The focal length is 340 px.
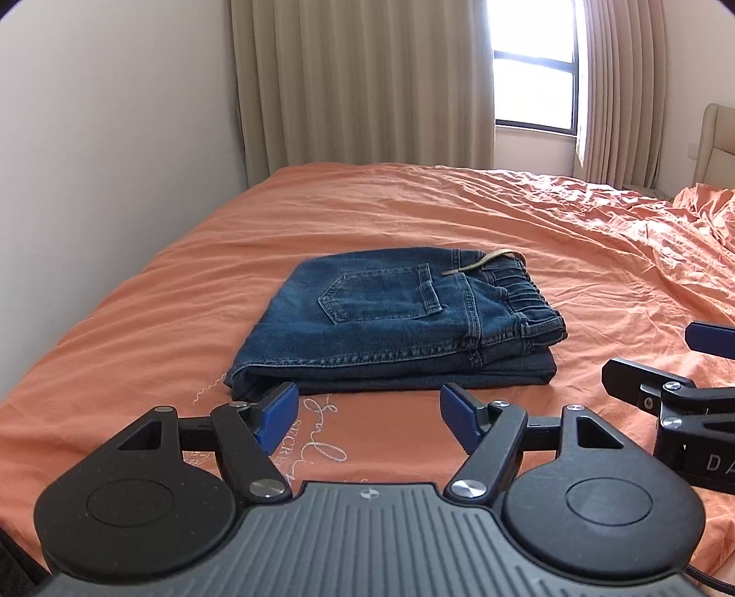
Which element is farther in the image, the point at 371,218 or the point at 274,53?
the point at 274,53

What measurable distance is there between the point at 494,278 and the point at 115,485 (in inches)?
16.42

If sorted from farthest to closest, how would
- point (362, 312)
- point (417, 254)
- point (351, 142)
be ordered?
point (351, 142)
point (417, 254)
point (362, 312)

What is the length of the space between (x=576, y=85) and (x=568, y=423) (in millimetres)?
2259

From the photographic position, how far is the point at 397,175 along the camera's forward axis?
1066 millimetres

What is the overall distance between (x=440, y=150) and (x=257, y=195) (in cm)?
117.6

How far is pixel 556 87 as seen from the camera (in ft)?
4.975

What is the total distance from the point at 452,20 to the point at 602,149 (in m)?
1.084

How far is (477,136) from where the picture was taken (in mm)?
1592

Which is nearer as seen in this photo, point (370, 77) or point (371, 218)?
point (371, 218)

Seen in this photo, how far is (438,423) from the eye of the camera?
0.275m

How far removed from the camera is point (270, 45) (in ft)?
4.785

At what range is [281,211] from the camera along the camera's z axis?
73.5 centimetres

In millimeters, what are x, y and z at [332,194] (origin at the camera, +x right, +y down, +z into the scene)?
(-94, -287, 851)

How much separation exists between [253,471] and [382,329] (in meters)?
0.252

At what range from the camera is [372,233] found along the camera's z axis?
23.60 inches

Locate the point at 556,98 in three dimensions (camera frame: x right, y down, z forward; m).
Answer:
(1.141, -1.250, 1.559)

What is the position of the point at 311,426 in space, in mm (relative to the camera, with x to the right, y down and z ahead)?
(-47, 101, 270)

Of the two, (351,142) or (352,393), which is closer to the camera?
(352,393)

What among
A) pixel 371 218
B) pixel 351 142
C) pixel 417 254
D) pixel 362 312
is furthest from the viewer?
pixel 351 142

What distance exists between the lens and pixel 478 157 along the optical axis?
165.9 centimetres

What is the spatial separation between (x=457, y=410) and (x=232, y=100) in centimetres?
209.1

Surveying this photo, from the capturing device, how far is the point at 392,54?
1383 mm
